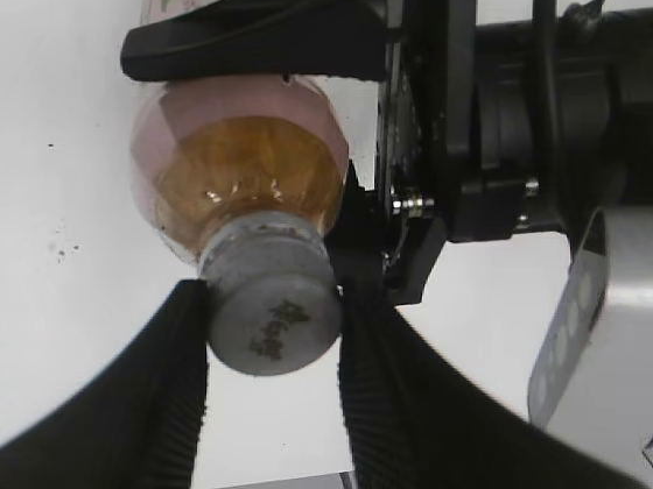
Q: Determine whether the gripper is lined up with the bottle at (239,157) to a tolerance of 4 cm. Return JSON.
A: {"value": true}
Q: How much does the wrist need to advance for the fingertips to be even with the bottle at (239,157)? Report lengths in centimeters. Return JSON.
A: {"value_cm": 3.1}
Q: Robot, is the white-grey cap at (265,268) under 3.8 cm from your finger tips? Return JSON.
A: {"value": true}
